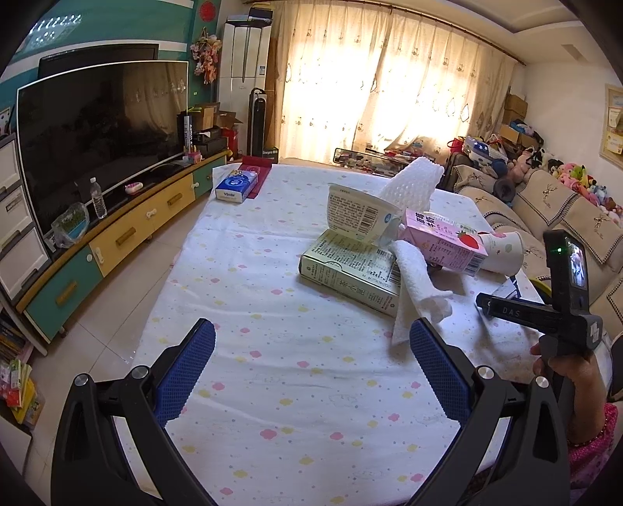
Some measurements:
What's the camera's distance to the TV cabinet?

about 96.6 centimeters

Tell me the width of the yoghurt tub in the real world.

about 5.2 centimeters

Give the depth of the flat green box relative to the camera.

about 23.6 centimeters

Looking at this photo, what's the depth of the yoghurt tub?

about 24.6 centimeters

